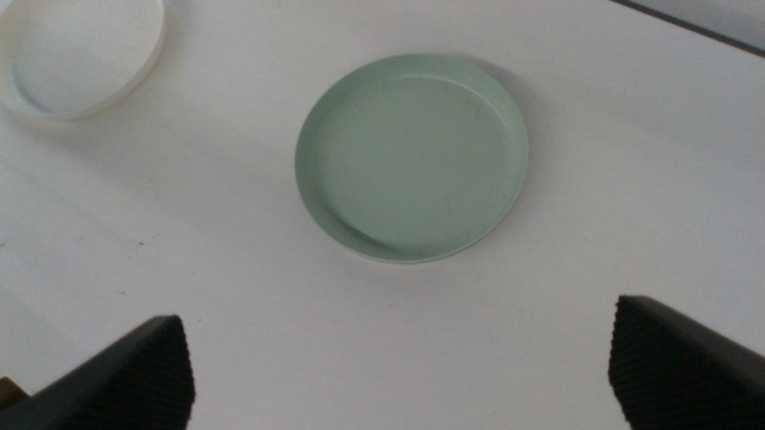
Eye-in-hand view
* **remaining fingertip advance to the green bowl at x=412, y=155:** 0.329 m
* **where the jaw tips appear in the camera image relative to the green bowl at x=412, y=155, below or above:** Below
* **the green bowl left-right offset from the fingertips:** Right: 0.018 m
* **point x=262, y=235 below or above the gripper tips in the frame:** Above
